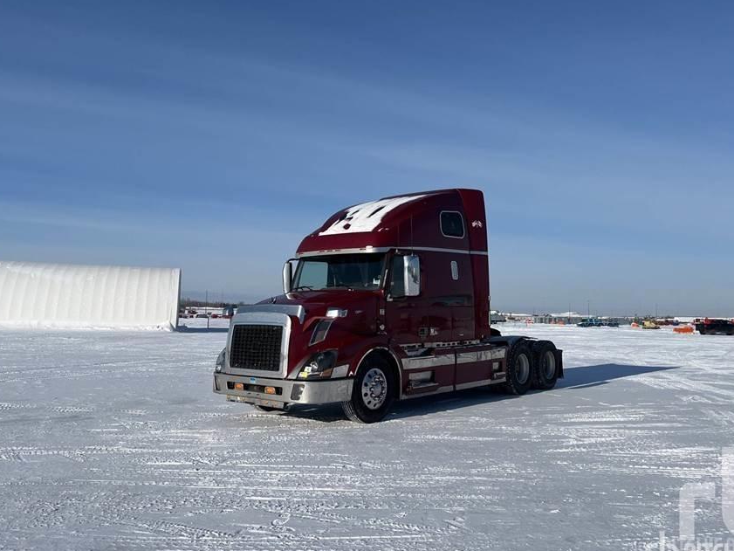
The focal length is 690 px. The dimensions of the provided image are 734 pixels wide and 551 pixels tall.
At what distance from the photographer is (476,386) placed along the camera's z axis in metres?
12.5

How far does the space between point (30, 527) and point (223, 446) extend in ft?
10.7

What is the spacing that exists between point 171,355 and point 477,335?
13.1m

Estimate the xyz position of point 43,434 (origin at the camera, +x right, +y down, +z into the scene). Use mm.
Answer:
(-4188, 2054, 8992)

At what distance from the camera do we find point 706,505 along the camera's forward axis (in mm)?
5923

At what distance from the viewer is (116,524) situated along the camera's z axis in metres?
5.31

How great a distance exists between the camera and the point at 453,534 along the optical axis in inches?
202

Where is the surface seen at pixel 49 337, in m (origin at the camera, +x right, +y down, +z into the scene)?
(-14.89, 2.90, 32.48)

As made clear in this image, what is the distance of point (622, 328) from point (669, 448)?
65.8 meters

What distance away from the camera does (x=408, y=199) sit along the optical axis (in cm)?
1185

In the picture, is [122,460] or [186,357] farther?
[186,357]

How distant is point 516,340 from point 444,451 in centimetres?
606

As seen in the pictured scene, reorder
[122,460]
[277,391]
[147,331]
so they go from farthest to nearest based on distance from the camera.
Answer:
[147,331] → [277,391] → [122,460]

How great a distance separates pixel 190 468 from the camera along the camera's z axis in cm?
720

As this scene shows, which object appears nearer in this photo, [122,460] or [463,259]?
[122,460]

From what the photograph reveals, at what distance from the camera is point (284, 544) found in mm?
4888

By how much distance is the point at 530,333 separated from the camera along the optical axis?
1901 inches

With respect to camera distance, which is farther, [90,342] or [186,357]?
[90,342]

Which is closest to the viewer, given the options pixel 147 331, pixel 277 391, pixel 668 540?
pixel 668 540

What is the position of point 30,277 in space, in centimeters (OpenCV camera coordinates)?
(-2104, 11, 4322)

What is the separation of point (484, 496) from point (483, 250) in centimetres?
717

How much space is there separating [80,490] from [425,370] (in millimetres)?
6067

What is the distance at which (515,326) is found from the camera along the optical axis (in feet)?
238
